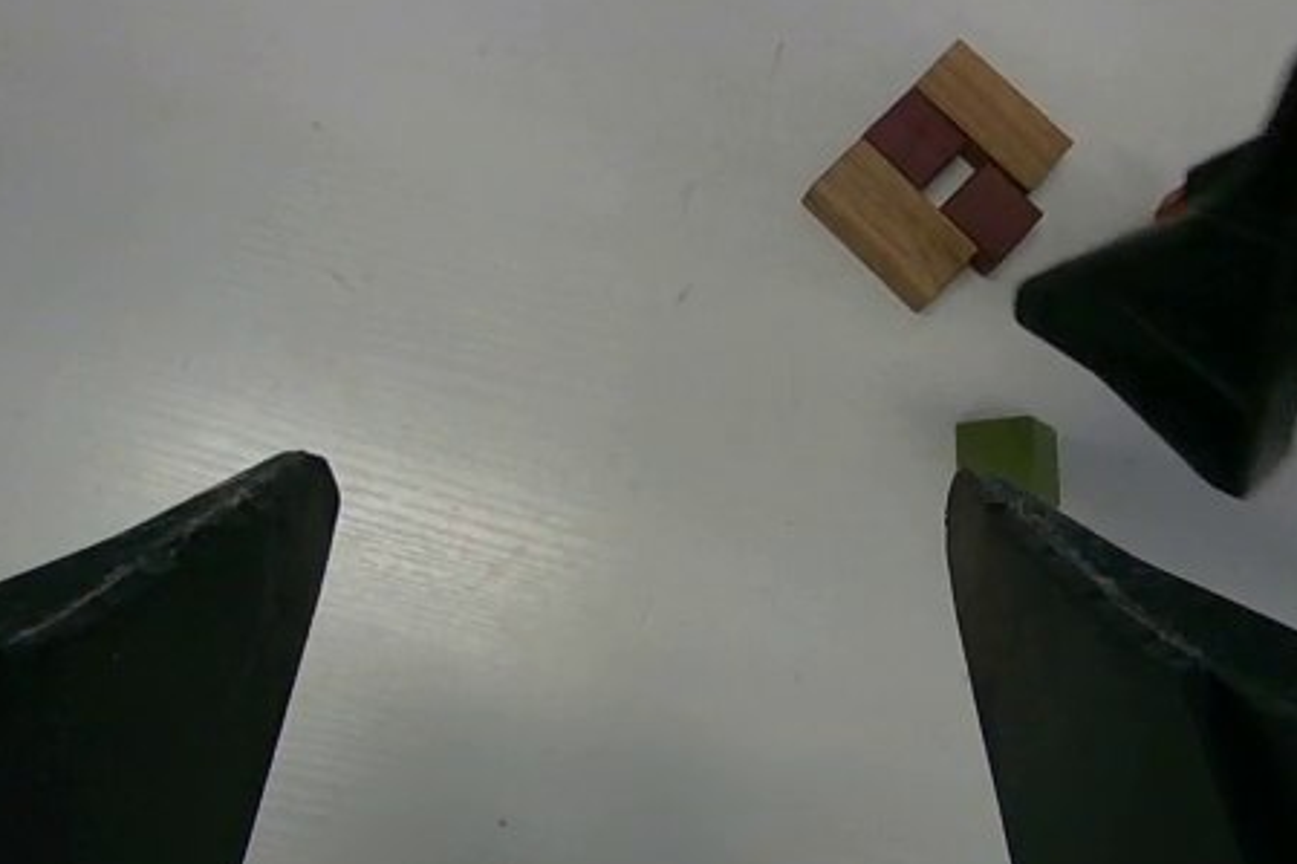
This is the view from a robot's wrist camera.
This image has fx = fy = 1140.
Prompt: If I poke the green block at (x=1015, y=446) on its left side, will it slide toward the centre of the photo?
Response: No.

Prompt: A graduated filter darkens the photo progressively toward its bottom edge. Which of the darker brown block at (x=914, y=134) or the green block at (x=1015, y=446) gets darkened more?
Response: The green block.

